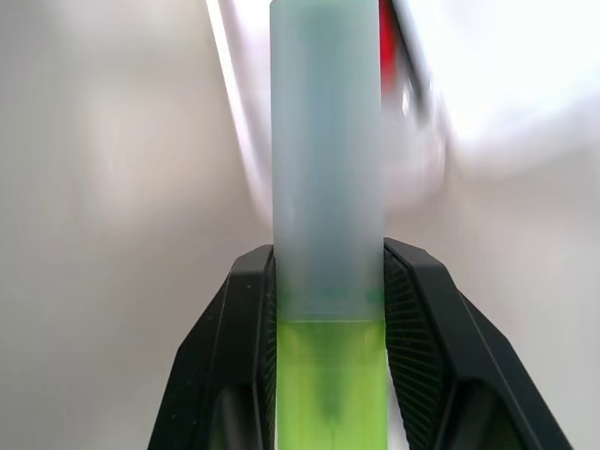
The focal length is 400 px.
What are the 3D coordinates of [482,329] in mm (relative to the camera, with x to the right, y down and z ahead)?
(29, 16, 63)

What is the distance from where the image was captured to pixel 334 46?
0.084 m

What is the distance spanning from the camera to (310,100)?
85mm

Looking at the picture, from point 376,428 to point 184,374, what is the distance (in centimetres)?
5.1

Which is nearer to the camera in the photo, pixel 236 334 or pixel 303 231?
pixel 236 334

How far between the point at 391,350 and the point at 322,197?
0.114 feet

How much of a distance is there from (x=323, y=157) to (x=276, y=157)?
0.041ft

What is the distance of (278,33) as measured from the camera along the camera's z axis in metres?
0.088

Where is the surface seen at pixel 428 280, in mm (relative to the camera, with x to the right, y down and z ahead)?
(23, 10, 71)

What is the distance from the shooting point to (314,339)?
0.086m

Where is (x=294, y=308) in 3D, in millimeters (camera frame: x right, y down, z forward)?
(-1, 18, 86)

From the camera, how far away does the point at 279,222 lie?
9.0cm

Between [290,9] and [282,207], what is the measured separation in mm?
42

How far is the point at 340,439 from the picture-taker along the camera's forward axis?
0.088 metres

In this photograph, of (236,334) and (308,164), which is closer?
(236,334)

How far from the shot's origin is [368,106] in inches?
3.41

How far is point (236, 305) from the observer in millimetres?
68

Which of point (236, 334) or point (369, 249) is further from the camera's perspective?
point (369, 249)

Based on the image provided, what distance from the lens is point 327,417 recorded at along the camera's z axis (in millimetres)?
87

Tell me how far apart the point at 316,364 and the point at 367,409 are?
16 millimetres

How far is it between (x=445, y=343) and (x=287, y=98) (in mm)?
58
